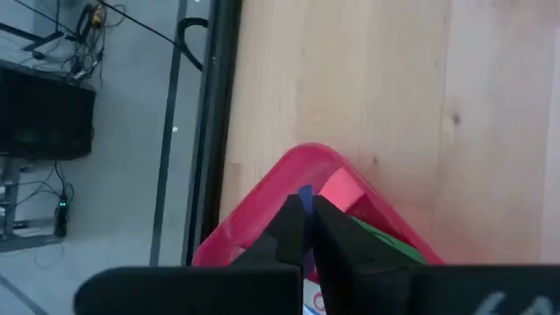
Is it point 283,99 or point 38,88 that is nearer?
point 283,99

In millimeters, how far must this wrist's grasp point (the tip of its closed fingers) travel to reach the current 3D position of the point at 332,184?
60

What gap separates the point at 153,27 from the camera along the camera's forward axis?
1726mm

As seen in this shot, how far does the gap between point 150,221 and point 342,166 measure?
66.00 inches

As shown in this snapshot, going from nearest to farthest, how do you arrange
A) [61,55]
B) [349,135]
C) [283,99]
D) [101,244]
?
[349,135]
[283,99]
[101,244]
[61,55]

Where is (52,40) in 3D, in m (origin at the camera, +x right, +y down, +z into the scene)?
(-1.855, -0.964, 2.262)

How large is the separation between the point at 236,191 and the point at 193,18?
1.22 m

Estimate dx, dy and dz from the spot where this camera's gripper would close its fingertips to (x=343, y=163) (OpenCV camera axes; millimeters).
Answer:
(25, -17, 53)

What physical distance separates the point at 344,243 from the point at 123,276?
48 mm

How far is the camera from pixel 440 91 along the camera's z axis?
0.17m

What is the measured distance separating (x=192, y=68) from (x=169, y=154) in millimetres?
485

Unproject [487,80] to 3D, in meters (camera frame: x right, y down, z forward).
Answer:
(0.114, -0.044, 0.155)

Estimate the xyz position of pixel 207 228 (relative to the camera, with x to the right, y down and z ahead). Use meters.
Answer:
(-0.061, 0.056, 0.231)

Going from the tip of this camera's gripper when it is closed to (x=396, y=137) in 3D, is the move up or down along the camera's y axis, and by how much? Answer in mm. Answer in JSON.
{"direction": "up", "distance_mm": 33}

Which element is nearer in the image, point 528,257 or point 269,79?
point 528,257

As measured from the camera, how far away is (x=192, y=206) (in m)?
0.23

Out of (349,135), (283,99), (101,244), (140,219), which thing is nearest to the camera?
(349,135)

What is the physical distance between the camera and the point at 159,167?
1599 millimetres

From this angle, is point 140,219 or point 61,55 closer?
point 140,219

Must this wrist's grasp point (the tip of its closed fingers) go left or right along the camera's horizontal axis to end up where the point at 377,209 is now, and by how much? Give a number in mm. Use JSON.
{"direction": "right", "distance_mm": 44}

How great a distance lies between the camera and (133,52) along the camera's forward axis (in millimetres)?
1810

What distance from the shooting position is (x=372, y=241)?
6.9cm

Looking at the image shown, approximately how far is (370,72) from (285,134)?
7.4 cm

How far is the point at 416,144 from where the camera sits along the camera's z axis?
171 millimetres

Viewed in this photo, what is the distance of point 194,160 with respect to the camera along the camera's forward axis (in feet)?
0.77

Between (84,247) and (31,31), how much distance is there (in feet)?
6.02

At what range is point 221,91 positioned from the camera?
0.24 m
